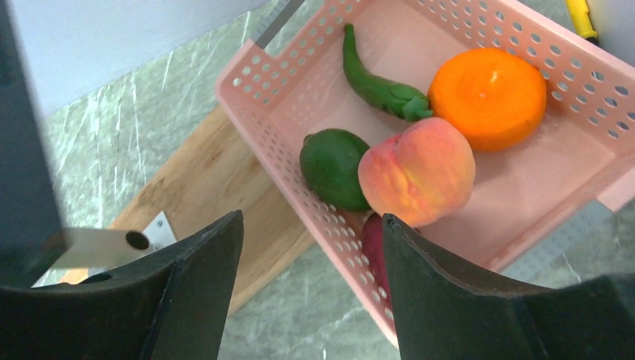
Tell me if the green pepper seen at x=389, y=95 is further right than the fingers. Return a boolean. True
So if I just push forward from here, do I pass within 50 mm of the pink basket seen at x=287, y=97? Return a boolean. False
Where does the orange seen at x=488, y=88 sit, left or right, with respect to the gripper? right
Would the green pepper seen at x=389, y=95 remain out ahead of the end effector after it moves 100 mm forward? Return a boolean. True
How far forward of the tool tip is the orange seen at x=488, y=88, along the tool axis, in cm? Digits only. 12.0
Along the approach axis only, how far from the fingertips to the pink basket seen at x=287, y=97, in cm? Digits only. 23.3
